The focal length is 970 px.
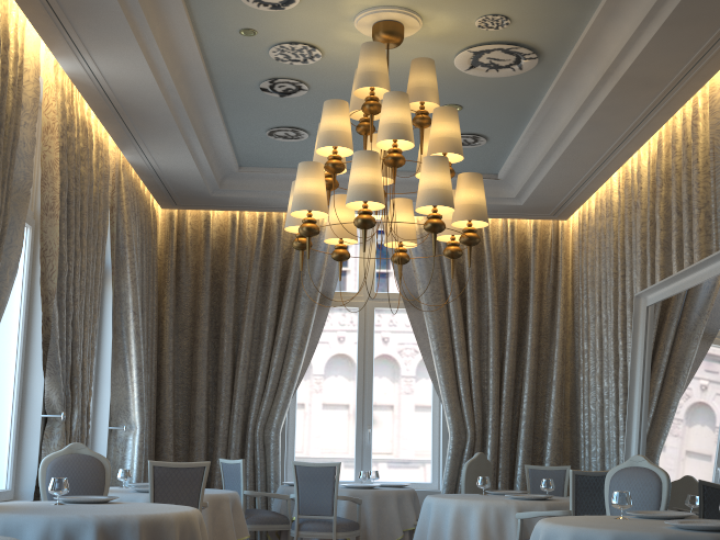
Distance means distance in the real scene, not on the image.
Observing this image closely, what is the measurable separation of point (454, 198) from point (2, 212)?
3.02 m

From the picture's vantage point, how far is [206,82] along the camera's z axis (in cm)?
830

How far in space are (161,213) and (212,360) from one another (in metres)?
1.93

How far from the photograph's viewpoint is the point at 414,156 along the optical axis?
10383 mm

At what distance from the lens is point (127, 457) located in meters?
10.3

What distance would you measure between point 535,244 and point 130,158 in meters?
4.98

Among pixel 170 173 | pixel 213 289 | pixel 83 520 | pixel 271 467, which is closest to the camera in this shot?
pixel 83 520

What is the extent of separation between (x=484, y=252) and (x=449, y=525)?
4.52 m

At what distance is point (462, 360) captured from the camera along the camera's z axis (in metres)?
11.5

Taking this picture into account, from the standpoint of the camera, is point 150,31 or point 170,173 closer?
point 150,31

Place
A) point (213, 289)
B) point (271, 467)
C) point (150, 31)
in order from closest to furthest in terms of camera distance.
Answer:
1. point (150, 31)
2. point (271, 467)
3. point (213, 289)

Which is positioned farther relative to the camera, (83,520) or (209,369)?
(209,369)

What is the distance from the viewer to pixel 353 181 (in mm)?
6240

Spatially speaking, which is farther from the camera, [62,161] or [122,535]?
[62,161]

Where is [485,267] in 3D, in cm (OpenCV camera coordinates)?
(153, -3, 1183)

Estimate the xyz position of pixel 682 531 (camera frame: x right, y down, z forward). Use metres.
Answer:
(1.68, 1.37, 5.05)

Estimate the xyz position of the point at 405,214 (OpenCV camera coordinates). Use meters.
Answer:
(0.35, -0.42, 7.39)

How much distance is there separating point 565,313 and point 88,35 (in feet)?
22.5

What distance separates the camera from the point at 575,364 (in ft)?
38.5

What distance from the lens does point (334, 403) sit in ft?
60.0

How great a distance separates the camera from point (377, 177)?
6.25 meters

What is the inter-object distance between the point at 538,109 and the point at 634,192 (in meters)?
1.52

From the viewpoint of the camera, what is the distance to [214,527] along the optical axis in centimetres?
812
